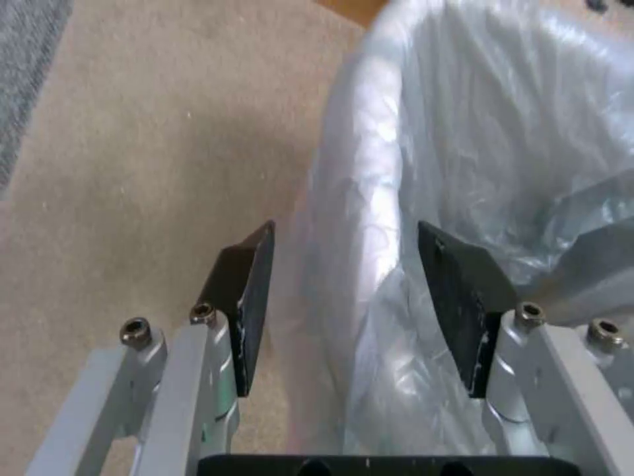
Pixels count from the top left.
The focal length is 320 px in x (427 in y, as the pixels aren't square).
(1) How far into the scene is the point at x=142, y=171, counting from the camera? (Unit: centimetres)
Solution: 32.4 centimetres.
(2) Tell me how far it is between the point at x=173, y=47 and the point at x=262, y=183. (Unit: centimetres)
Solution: 15.4 centimetres.
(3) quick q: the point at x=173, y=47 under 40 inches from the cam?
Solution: Yes.
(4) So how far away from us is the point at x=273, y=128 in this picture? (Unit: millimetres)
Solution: 370 millimetres.
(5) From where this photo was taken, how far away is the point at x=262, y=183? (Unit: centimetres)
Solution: 35.4 centimetres.
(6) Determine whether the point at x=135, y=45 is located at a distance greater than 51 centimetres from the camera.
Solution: No.
